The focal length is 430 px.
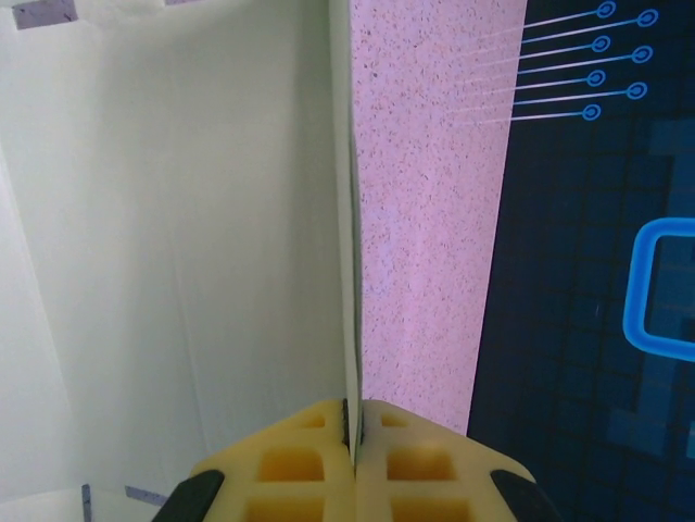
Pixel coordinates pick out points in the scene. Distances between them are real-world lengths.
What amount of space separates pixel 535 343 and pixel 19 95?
19.16 inches

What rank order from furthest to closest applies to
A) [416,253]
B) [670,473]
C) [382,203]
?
[670,473] > [416,253] > [382,203]

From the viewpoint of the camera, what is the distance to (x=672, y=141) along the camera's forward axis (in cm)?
41.3

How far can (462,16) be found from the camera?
38.4 cm

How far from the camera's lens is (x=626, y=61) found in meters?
0.440

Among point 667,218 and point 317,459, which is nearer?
point 317,459

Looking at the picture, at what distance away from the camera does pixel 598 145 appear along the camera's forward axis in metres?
0.451

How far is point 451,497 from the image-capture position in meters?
0.057

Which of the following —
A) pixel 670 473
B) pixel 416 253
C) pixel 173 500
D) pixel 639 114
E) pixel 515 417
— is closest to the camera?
pixel 173 500

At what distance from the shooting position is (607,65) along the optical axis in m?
0.450

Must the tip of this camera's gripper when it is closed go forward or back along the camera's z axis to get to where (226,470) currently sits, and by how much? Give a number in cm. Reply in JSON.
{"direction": "back", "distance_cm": 3.1}

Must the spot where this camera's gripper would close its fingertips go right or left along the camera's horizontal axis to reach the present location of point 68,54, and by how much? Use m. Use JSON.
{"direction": "left", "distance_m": 0.107}

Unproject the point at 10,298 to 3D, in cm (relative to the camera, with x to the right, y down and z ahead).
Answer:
(-12.4, 1.2, 15.4)

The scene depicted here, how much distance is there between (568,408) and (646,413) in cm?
7.0

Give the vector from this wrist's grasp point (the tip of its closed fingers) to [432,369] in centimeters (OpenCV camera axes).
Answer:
(8.2, 6.8, 32.9)

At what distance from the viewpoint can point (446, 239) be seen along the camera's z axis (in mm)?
411

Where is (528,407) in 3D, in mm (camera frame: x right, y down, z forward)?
(203, 160, 478)

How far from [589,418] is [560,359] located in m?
0.064

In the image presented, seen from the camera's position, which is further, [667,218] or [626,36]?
[626,36]

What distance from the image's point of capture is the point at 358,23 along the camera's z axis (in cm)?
27.7

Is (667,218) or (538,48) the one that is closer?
(667,218)

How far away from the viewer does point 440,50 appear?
361 mm

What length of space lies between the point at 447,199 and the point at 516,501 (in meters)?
0.369

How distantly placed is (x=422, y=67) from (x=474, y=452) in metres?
0.337

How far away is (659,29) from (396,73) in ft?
1.025

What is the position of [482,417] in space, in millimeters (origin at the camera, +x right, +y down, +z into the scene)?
(160, 182, 508)

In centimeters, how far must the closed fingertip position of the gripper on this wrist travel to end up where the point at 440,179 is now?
32.6
